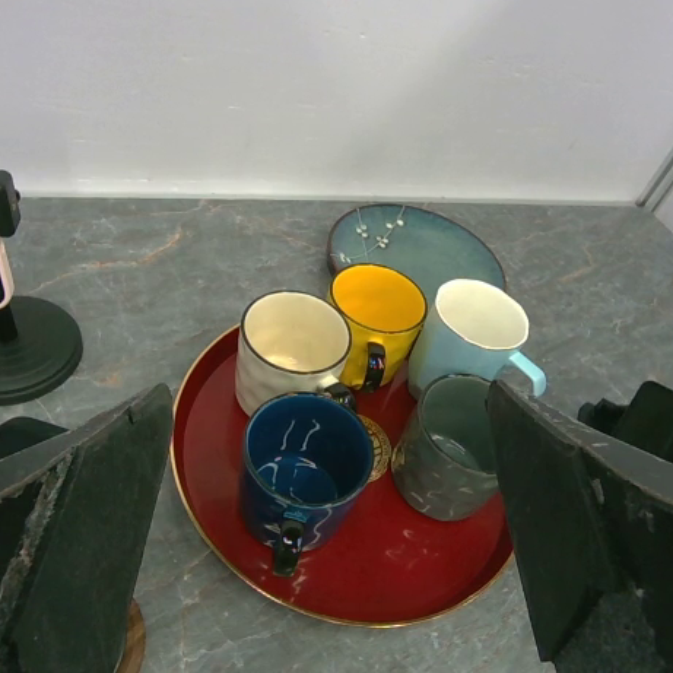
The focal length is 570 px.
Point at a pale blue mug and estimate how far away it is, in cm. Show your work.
Pixel: (494, 316)
Opposite edges: (418, 339), (527, 336)
Size in pixels = √((527 − 418)² + (339 − 336)²) = 109 px
Actual size ≈ 9.0 cm
Depth = focal length × actual size / size in pixels = 570 × 9.0 / 109 = 47.1 cm
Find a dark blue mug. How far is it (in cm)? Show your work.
Pixel: (305, 445)
Opposite edges: (252, 535), (340, 404)
Size in pixels = √((340 − 252)² + (535 − 404)²) = 158 px
Actual size ≈ 11.1 cm
Depth = focal length × actual size / size in pixels = 570 × 11.1 / 158 = 40.0 cm
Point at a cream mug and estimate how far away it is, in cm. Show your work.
Pixel: (295, 337)
Opposite edges: (238, 353), (349, 348)
Size in pixels = √((349 − 238)² + (353 − 348)²) = 111 px
Actual size ≈ 8.6 cm
Depth = focal length × actual size / size in pixels = 570 × 8.6 / 111 = 44.2 cm
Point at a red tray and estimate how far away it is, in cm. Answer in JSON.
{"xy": [396, 567], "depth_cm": 42.5}
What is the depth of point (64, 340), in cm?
48.8
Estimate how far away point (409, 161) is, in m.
0.782
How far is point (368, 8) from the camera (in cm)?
62.0
